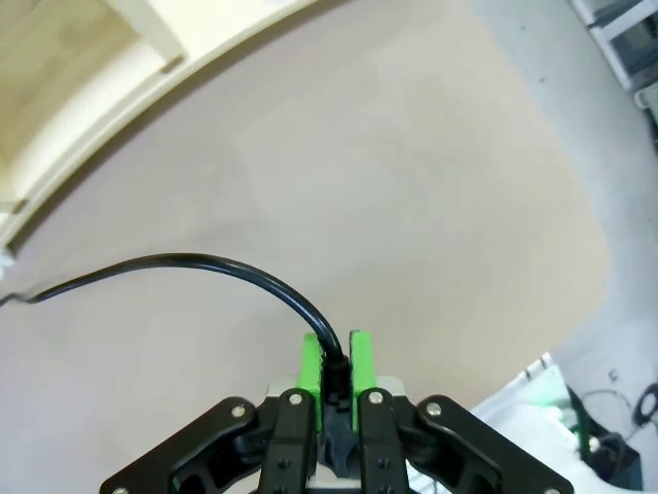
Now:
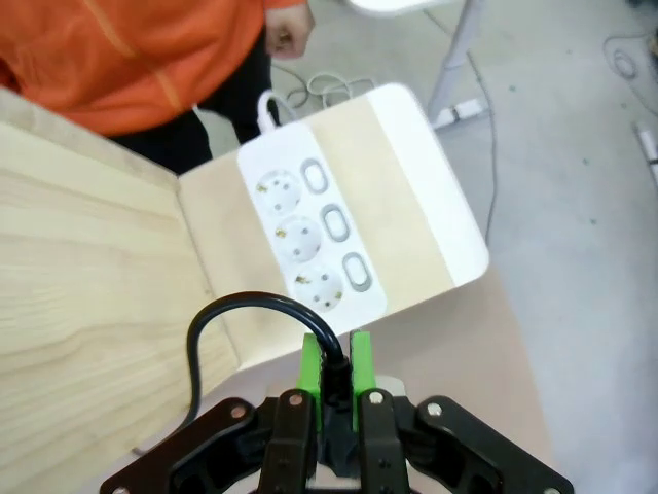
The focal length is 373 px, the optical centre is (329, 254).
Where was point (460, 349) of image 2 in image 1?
[426, 37]
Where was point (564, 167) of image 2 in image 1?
[501, 34]
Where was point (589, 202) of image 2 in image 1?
[533, 63]
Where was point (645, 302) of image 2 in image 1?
[610, 155]
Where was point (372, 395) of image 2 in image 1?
on the gripper
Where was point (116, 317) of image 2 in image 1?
out of view
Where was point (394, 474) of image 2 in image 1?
on the gripper
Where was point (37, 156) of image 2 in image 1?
out of view
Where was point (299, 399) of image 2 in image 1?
on the gripper
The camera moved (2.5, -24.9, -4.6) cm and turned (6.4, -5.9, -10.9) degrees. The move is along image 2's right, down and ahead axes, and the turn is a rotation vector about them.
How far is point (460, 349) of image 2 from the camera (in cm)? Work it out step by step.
In image 1: (426, 37)
Lens distortion: too large to triangulate
Estimated depth ≈ 36.4 cm
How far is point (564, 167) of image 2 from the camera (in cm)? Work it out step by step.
In image 1: (501, 34)
Lens distortion: too large to triangulate
Estimated depth ≈ 126.5 cm
